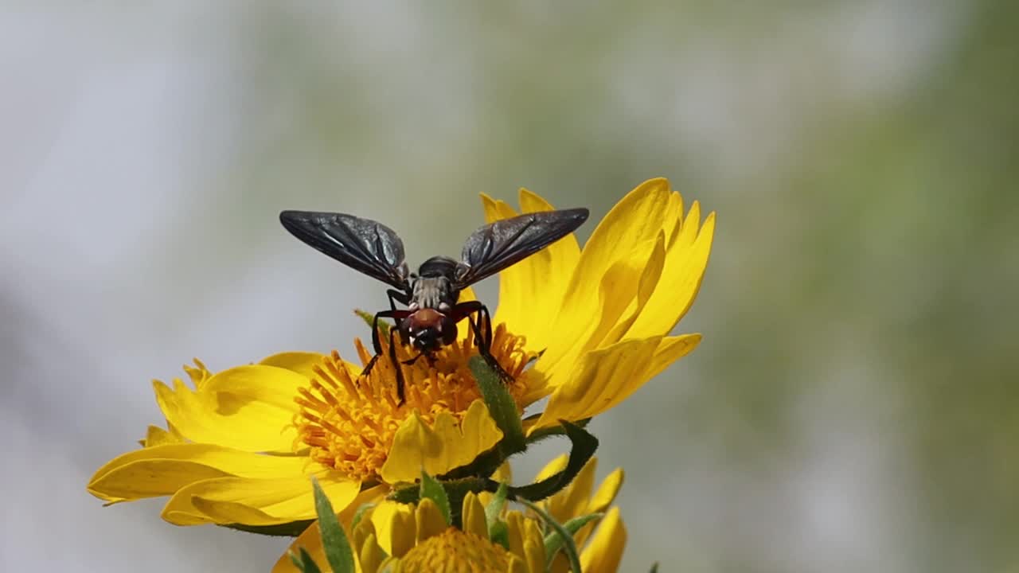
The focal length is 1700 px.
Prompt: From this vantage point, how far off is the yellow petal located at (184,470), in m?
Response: About 0.107 meters.

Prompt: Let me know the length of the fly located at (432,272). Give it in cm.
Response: About 2.0 centimeters.

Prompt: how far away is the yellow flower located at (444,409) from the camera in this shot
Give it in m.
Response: About 0.110 meters.

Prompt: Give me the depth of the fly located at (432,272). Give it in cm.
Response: About 11.5 centimeters.

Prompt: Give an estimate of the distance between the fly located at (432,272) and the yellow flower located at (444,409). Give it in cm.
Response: About 1.0 centimeters.

